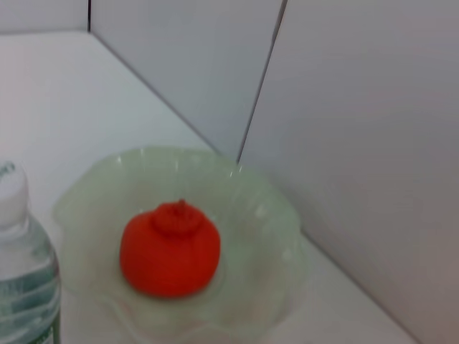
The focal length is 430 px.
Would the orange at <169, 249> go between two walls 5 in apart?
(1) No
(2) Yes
2
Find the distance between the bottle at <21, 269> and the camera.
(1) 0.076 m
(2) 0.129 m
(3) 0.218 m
3
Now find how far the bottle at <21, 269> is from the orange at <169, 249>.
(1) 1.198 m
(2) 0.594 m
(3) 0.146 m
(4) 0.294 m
3
